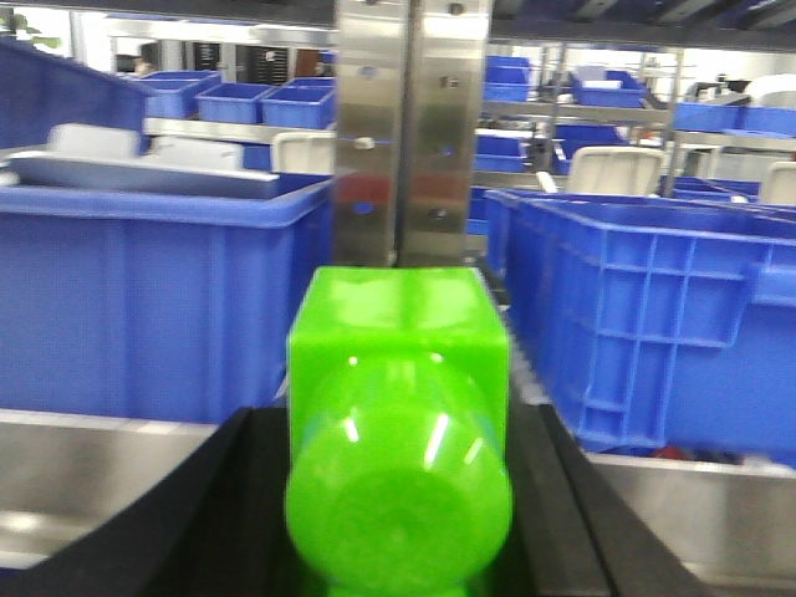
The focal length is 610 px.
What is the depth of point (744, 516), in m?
0.385
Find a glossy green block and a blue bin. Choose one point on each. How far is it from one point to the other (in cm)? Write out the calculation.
Glossy green block: pixel (399, 498), depth ≈ 7.6 cm
Blue bin: pixel (147, 305), depth ≈ 38.9 cm
Offset in the image plane ≈ 15.2 cm
Depth offset = 38.9 - 7.6 = 31.3 cm
Total distance = √(offset in the image plane² + depth offset²) = √(15.2² + 31.3²) = 34.8 cm
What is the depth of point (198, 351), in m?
0.397
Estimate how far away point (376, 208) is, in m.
0.456
